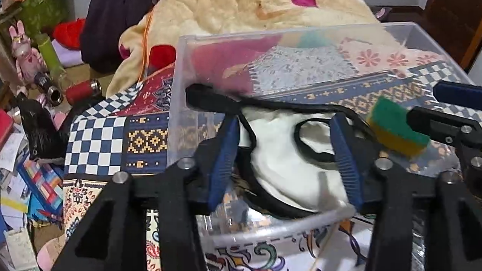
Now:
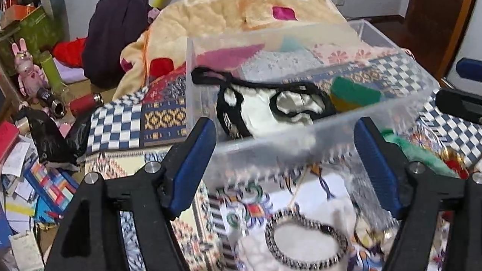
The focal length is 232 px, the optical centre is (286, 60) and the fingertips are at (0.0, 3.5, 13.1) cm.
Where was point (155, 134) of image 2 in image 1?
[139, 160]
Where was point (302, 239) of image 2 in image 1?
out of view
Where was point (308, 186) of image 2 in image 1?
[334, 248]
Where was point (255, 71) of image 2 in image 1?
[270, 71]
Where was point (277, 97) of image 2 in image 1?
[302, 125]
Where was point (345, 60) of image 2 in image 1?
[380, 66]
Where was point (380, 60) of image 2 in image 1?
[421, 69]
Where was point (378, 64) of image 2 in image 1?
[419, 75]
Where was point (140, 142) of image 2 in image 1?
[122, 169]
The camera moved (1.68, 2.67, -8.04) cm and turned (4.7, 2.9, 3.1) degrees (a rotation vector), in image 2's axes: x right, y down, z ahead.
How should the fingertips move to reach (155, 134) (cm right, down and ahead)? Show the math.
Same point in image 1: (139, 160)
Lens distortion: too large to triangulate
Estimated depth ≈ 23.3 cm
Right of the camera ≈ -15.5 cm
Down from the camera ≈ 8.7 cm
From the fingertips = (right, down, depth) − fingertips = (-15.5, 8.7, 23.3) − (0.0, 3.5, 13.1) = (-15.5, 5.2, 10.2) cm
Between the fingers? no
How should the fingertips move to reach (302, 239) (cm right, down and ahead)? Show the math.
Same point in image 1: out of view, so can't triangulate
Estimated depth ≈ 14.9 cm
Right of the camera ≈ 1.4 cm
Down from the camera ≈ 14.7 cm
From the fingertips = (right, down, depth) − fingertips = (1.4, 14.7, 14.9) − (0.0, 3.5, 13.1) = (1.4, 11.2, 1.8) cm
Between the fingers? no
